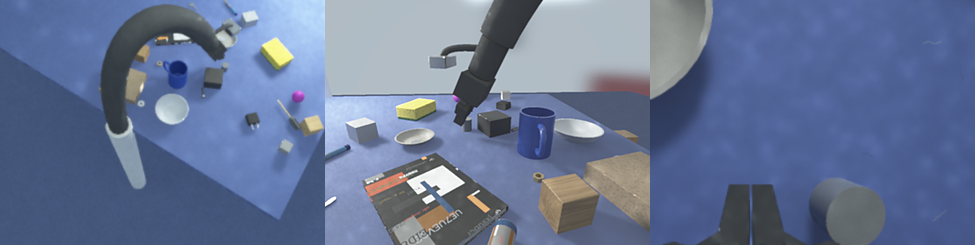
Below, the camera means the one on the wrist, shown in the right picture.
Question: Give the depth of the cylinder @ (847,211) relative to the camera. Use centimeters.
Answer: 13.3 centimeters

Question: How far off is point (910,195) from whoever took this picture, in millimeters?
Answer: 174 millimeters

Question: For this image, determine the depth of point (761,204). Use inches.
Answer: 4.2 inches

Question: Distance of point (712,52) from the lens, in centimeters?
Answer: 15.5 centimeters

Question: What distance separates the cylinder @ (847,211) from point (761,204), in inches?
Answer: 1.6 inches

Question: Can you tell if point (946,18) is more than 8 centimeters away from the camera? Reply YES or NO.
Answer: YES

